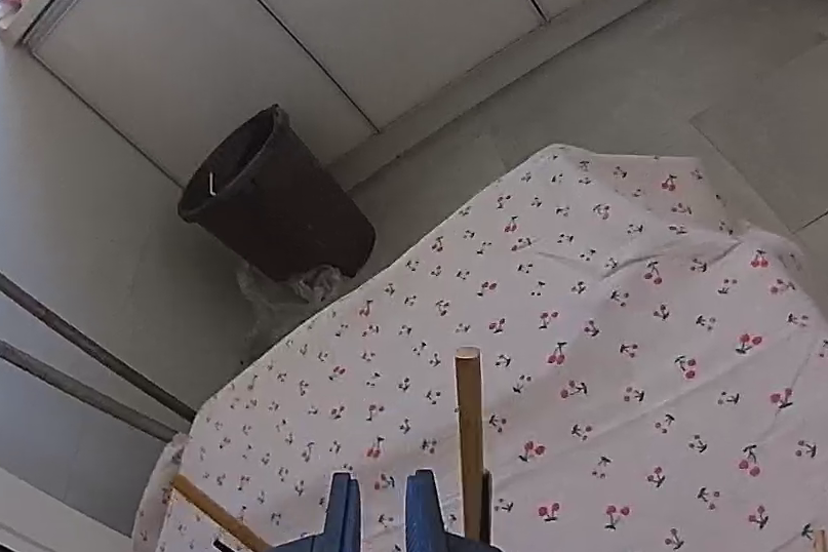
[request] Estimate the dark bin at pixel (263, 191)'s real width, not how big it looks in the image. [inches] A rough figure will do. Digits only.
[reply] 8
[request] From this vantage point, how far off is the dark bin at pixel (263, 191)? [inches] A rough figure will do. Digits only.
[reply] 39
